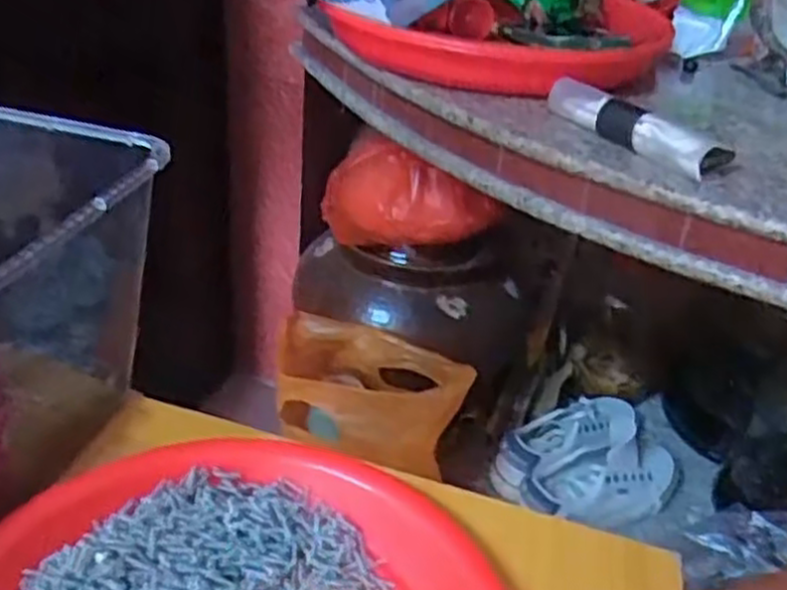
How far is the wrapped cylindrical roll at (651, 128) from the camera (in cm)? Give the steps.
Endpoints: (550, 90), (723, 168)
True span ~ 14.5 cm
Apparent span = sqrt((723 - 550)**2 + (168 - 90)**2) = 190 px
Focal length ~ 770 px
Distance from the camera = focal length * true span / apparent span = 770 * 14.5 / 190 = 58.8 cm
